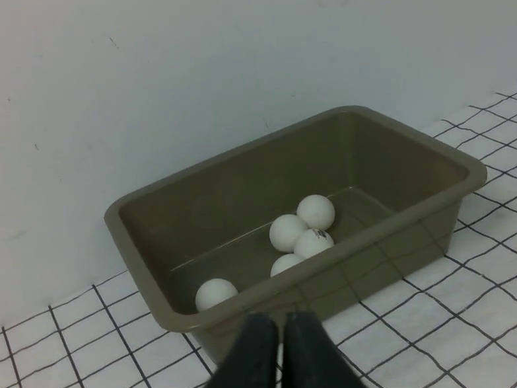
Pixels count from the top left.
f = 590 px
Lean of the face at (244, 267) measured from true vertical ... 89°
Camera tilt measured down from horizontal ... 31°
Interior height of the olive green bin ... 0.086 m
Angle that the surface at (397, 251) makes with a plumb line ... 14°
